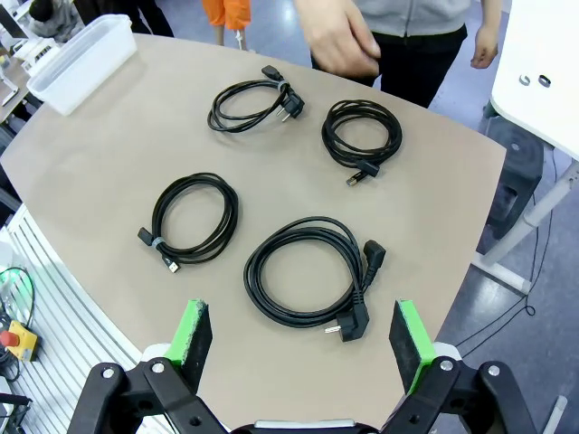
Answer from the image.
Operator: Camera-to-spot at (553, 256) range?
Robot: 1.190 meters.
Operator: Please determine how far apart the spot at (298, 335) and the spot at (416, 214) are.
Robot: 0.239 meters.
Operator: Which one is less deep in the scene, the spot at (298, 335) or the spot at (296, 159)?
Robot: The spot at (298, 335).
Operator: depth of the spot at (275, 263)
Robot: 0.453 meters.
